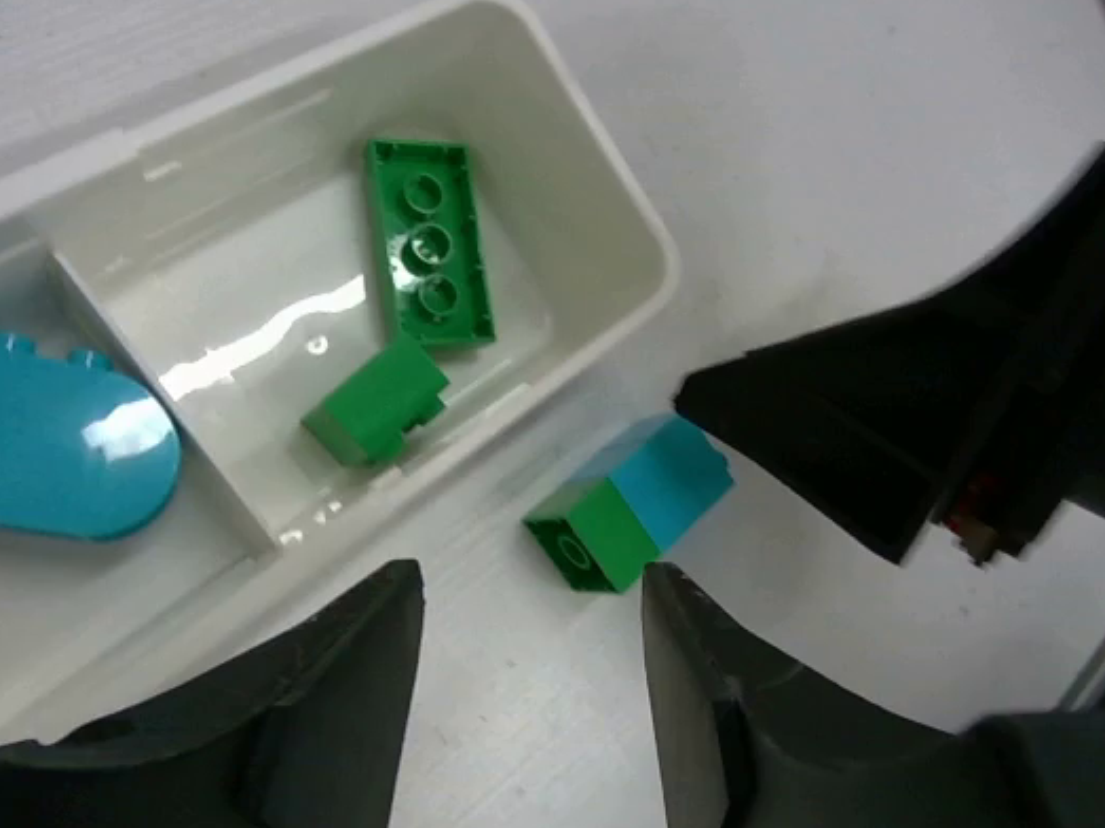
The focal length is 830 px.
[request] If something is placed just left of the cyan-and-green brick located at (628, 503) in the picture, is it on the side of the cyan-and-green brick located at (628, 503) that faces the green lego located at (423, 201)?
[reply] yes
[request] If a tape measure were stretched from the cyan-and-green brick located at (628, 503) to the green lego located at (423, 201), which way would it unroll in the image, left or right?
[reply] left
